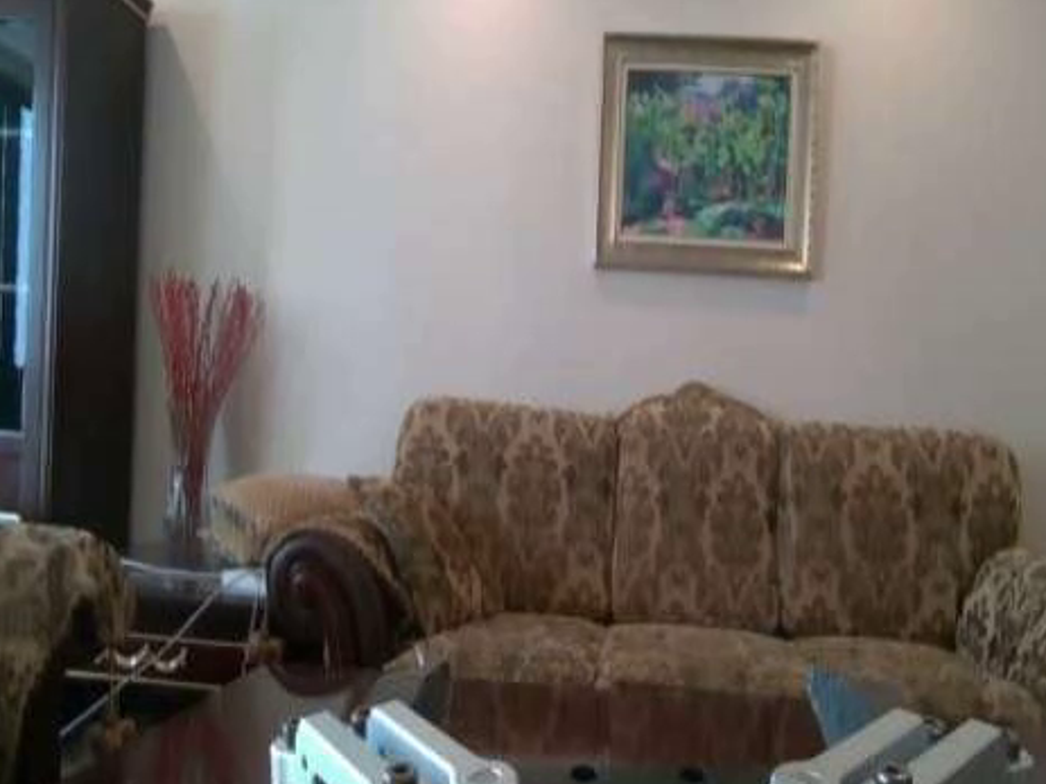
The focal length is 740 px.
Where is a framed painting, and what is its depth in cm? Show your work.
Location: (708, 118)
Endpoints: (603, 152), (817, 159)
Size in pixels = √((817 - 603)² + (159 - 152)²) = 214 px
Actual size ≈ 79.8 cm
Distance = focal length × actual size / size in pixels = 740 × 79.8 / 214 = 275.9 cm
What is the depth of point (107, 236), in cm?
275.4
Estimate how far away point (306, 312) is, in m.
2.88
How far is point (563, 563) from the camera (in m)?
2.41
